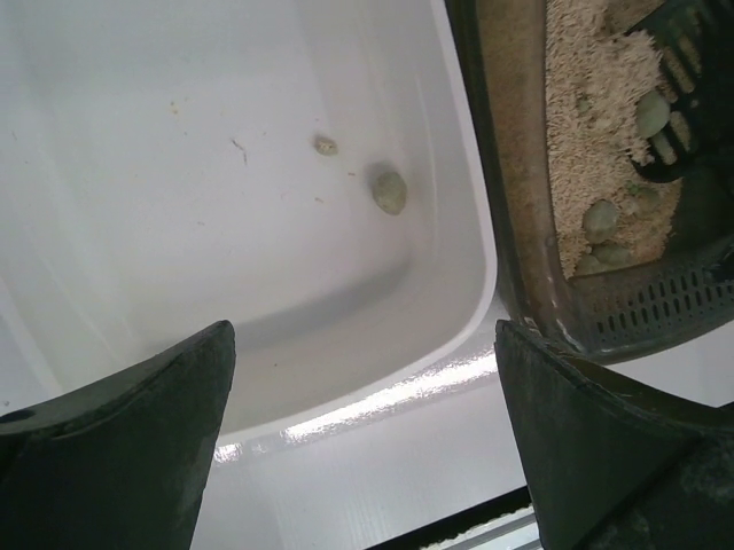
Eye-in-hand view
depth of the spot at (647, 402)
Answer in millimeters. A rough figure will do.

~78mm

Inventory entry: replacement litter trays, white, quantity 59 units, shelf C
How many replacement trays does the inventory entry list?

59 units

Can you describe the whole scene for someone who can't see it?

A camera looks down past two dark gripper fingers at a mostly empty white tray holding a greyish-green clump and a few small bits. To its right, a dark container and a black slotted tool hold beige granules and more of the rounded clumps. The tray rests on a shiny white surface.

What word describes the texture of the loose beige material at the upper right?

Granular

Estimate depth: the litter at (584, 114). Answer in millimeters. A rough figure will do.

~352mm

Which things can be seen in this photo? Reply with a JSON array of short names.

["white tray", "greyish-green clumps", "beige granules", "dark container", "black slotted tool", "dark gripper fingers", "glossy white surface"]

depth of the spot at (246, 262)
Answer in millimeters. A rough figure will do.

~328mm

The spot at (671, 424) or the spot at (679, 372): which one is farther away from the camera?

the spot at (679, 372)

